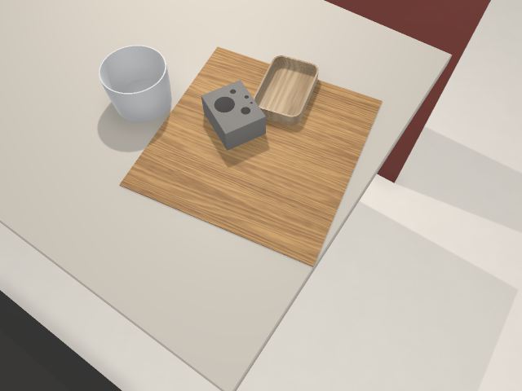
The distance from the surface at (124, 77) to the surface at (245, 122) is 0.269 metres.
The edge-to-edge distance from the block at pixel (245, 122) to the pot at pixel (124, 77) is 0.064 metres.
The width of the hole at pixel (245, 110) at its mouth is 0.017 metres.
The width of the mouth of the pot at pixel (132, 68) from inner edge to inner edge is 0.112 metres.
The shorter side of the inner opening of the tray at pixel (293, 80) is 0.086 metres.
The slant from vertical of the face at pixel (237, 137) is 0°.
